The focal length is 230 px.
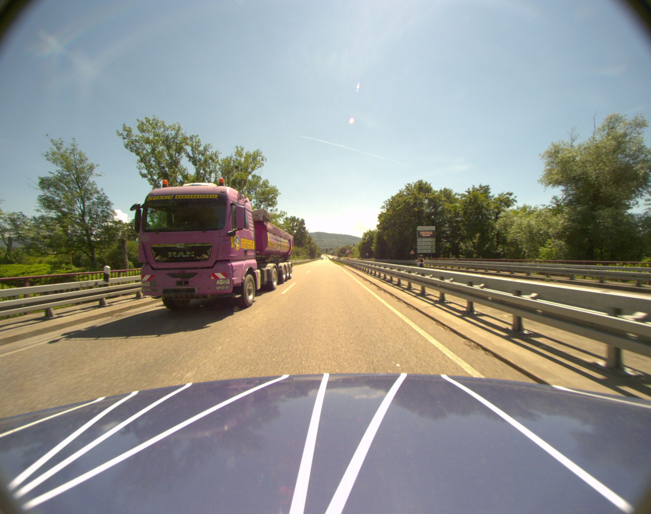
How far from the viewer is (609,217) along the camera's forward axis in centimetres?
2043

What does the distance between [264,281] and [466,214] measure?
34.7 metres

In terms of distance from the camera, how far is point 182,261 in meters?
5.78

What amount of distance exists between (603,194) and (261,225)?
32214mm

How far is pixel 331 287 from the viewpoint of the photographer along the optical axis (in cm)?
1231

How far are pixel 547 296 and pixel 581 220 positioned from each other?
22.9 metres

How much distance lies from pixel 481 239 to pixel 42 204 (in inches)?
2724

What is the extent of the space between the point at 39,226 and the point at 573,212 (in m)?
71.5

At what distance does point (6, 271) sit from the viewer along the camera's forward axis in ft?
200

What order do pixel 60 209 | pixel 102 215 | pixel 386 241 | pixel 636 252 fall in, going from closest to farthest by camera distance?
pixel 636 252, pixel 60 209, pixel 102 215, pixel 386 241

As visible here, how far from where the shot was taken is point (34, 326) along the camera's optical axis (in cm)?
548

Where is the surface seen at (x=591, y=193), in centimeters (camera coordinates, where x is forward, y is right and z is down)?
(2361, 2731, -687)

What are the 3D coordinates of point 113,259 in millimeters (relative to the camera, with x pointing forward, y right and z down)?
(59187, -55305, 32)

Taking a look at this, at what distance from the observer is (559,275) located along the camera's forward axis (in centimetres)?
1303

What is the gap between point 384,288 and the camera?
1090 cm

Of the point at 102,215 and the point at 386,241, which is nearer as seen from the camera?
the point at 102,215

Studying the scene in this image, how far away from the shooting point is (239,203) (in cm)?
656

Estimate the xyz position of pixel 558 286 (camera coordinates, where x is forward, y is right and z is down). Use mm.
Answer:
(12396, 12547, 1477)

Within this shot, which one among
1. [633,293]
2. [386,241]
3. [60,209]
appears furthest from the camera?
[386,241]

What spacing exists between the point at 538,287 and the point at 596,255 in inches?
1073

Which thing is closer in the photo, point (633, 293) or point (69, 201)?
point (633, 293)

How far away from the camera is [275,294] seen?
10349 millimetres

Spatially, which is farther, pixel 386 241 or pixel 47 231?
pixel 386 241
